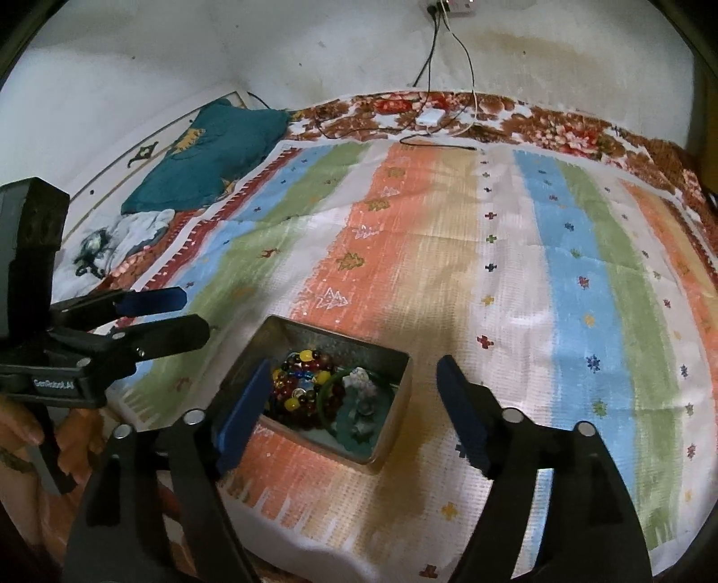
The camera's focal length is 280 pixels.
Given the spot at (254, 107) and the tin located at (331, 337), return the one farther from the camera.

spot at (254, 107)

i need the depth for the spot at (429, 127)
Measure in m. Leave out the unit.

0.708

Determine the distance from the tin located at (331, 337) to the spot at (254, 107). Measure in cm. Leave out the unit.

129.3

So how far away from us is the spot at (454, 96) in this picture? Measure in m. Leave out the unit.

0.753

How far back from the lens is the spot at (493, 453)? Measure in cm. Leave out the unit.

6.1

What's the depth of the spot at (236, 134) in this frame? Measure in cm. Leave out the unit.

75.2

